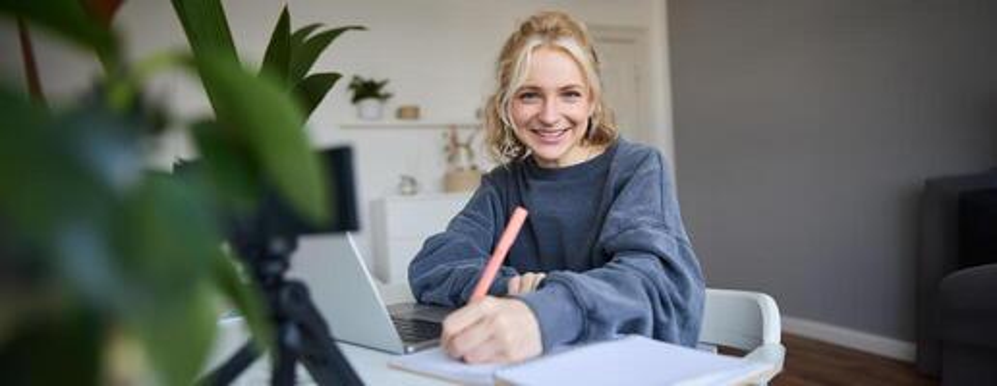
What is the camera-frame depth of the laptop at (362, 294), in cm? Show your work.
Opposite edges: (301, 238), (433, 347)
Actual span across the view: about 19.6 cm
Apparent span = sqrt((433 - 301)^2 + (347 - 238)^2) = 171 px
Focal length: about 700 px
Distance from the camera = focal length * actual span / apparent span = 700 * 19.6 / 171 = 80.2 cm
